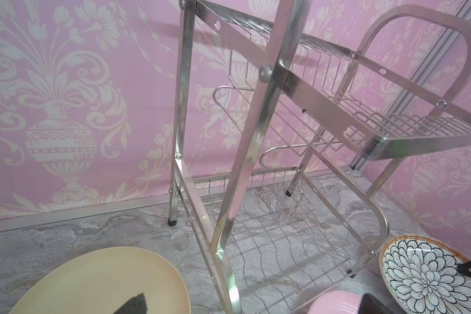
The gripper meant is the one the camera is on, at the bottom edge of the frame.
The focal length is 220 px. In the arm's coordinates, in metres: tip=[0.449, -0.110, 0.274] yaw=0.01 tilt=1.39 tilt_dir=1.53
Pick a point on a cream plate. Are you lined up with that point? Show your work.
Cream plate: at (79, 294)
Where the gripper would land if it went straight down: below the picture
Gap right in the picture ≈ -0.160 m
Gap up in the picture ≈ 0.103 m
Picture right, in the arm's axes = (cos(yaw), sin(yaw)) = (cos(0.01), sin(0.01)) = (1.000, 0.010)
Picture up, in the arm's axes = (-sin(yaw), cos(yaw)) = (-0.010, 1.000)
Move = gap right * picture right + gap up * picture up = -0.160 * (1.000, 0.010) + 0.103 * (-0.010, 1.000) = (-0.161, 0.101) m
New position = tip + move = (0.449, -0.110) + (-0.161, 0.101) = (0.288, -0.009) m
Length of the move = sqrt((-0.161)^2 + 0.101^2) = 0.190 m
Lined up (within 0.02 m)? 0.190 >= 0.02, so no
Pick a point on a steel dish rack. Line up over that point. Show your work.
Steel dish rack: at (262, 230)
Where the gripper would land if it went straight down: below the picture
Gap right in the picture ≈ 0.106 m
Gap up in the picture ≈ 0.275 m
Picture right, in the arm's axes = (cos(yaw), sin(yaw)) = (cos(0.01), sin(0.01)) = (1.000, 0.010)
Picture up, in the arm's axes = (-sin(yaw), cos(yaw)) = (-0.010, 1.000)
Move = gap right * picture right + gap up * picture up = 0.106 * (1.000, 0.010) + 0.275 * (-0.010, 1.000) = (0.103, 0.276) m
New position = tip + move = (0.449, -0.110) + (0.103, 0.276) = (0.552, 0.166) m
Length of the move = sqrt(0.103^2 + 0.276^2) = 0.295 m
Lined up to begin with (within 0.02 m)? 0.295 >= 0.02, so no
